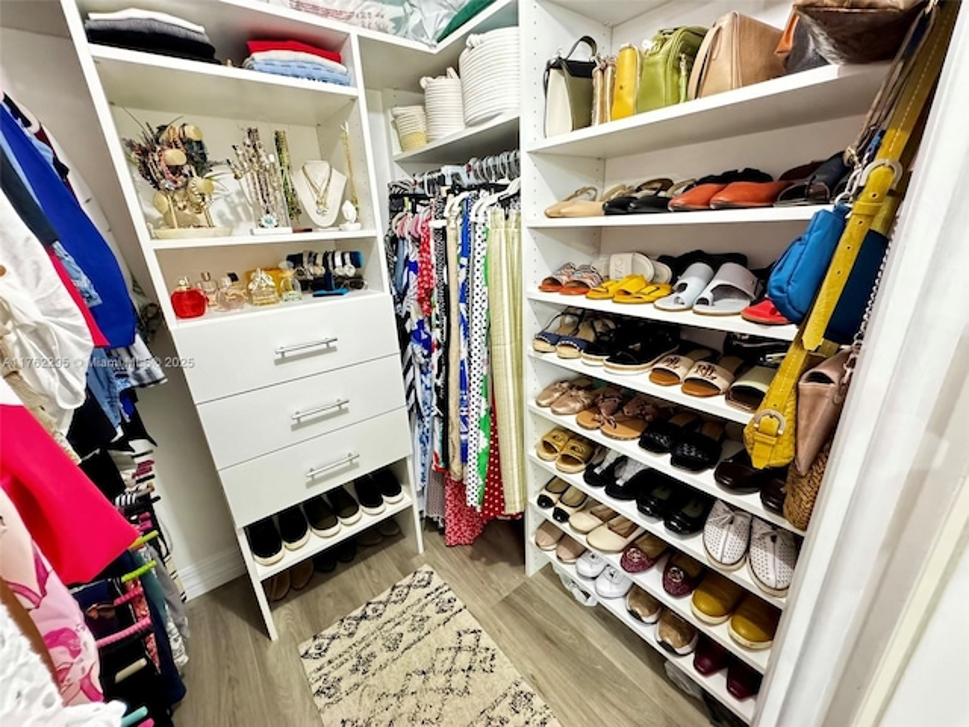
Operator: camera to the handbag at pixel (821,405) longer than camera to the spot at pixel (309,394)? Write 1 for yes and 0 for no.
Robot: 0
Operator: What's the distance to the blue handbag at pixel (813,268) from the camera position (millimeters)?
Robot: 746 millimeters
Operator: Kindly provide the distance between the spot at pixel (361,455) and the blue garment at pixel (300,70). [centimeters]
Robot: 114.9 centimeters
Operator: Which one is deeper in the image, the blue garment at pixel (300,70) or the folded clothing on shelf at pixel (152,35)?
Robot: The blue garment
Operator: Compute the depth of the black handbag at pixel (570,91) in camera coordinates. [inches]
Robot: 49.4 inches
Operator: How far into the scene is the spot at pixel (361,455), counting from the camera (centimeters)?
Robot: 160.4 centimeters
